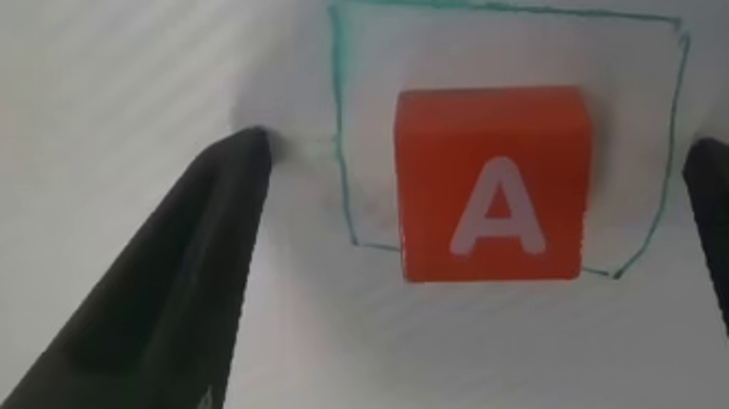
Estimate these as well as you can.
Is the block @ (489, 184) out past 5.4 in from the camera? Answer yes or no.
No
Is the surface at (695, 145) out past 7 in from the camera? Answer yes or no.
No
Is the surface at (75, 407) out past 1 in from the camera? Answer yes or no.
Yes
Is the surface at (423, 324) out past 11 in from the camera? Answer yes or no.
No
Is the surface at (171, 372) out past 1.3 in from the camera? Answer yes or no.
Yes
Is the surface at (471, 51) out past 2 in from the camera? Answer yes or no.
Yes
